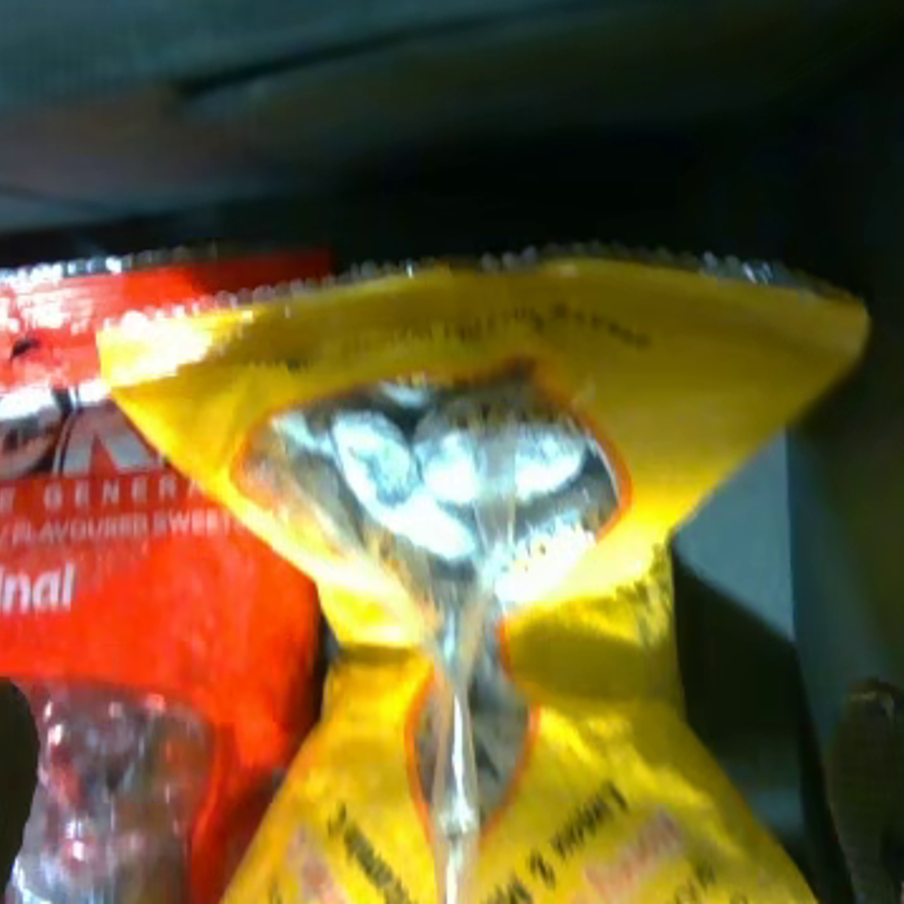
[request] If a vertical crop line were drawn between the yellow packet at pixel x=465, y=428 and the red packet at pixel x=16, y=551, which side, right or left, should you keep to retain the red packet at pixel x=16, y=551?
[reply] Left.
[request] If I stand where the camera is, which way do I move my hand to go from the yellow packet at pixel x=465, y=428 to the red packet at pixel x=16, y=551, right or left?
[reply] Left.
